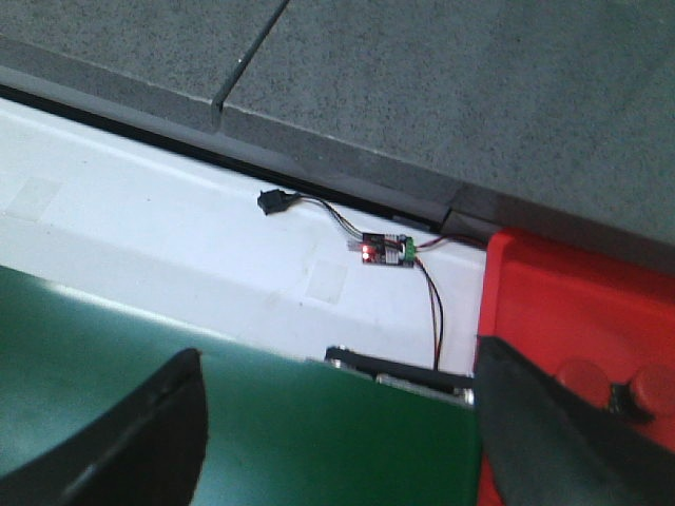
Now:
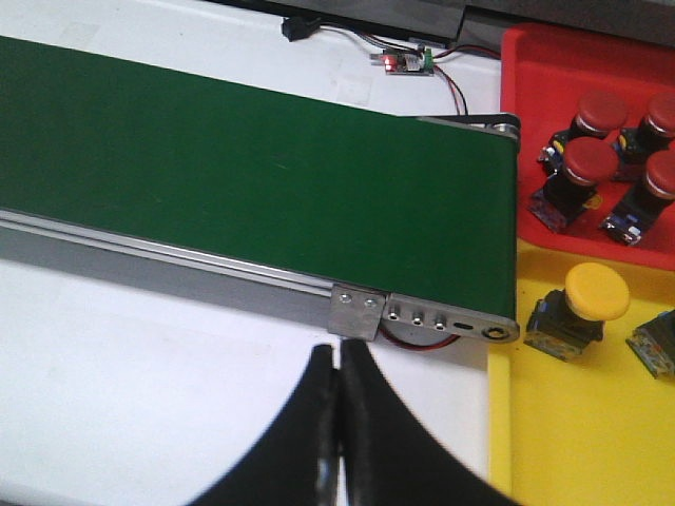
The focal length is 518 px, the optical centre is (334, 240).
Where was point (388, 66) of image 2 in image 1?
[366, 255]
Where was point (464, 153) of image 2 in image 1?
[426, 435]
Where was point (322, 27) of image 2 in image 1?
[301, 199]
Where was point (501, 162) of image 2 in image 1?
[466, 451]
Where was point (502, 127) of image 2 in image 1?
[469, 393]
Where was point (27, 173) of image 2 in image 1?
out of view
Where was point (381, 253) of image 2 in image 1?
out of view
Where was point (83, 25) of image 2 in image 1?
[45, 182]
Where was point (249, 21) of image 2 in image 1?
[224, 186]
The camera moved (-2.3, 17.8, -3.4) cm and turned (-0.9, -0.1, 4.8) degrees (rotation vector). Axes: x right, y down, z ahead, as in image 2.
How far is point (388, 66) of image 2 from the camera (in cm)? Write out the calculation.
Match in image 1: (366, 255)
Lens distortion: small
Without the rotation = (366, 255) rotated by (0.9, 0.1, -4.8) degrees = (368, 244)
Disparity in y = 244 - 66 = 178 px
Pixels from centre = 244 - 240 = 4 px
Depth = (focal length · move down - pixels from centre · move ahead) / disparity = (518 · 17.8 - 4 · (-3.4)) / 178 = (9220.4 - (-13.6)) / 178 = 9234 / 178 = 51.9 cm
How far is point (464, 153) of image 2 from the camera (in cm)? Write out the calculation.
Match in image 1: (426, 435)
Lens distortion: small
Without the rotation = (426, 435) rotated by (0.9, 0.1, -4.8) degrees = (442, 417)
Disparity in y = 417 - 153 = 264 px
Pixels from centre = 417 - 240 = 177 px
Depth = (focal length · move down - pixels from centre · move ahead) / disparity = (518 · 17.8 - 177 · (-3.4)) / 264 = (9220.4 - (-601.8)) / 264 = 9822.2 / 264 = 37.2 cm
